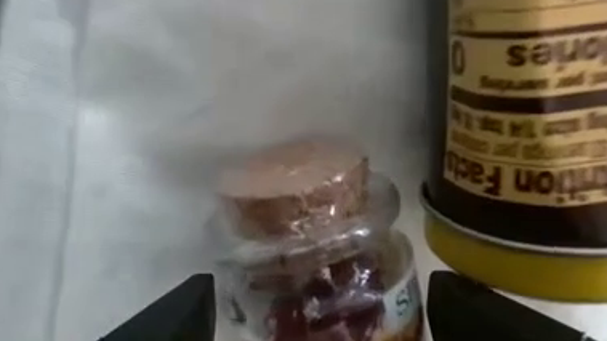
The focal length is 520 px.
Quick one: depth of the point at [498, 253]? Roughly 8.9 centimeters.
Between the point at [558, 312] and the point at [551, 149], which is nearer the lens? The point at [551, 149].
Camera-to-point at [551, 178] range? Roughly 8.2 centimeters.
I need the actual distance from the point at [498, 253] to the point at [551, 178], not the on-screen one. Roughly 1.6 centimeters.
How far does the point at [66, 124] lie from the point of view of this shot? Roughly 10.3 centimeters.
What depth does the camera see the point at [12, 159] at? Roughly 10.1 centimeters.
What distance separates the point at [386, 172] from the camera? Roughly 11.5 centimeters.
What's the as-the-crow-flies distance from the point at [12, 159] to the point at [386, 172]? Roughly 7.8 centimeters.
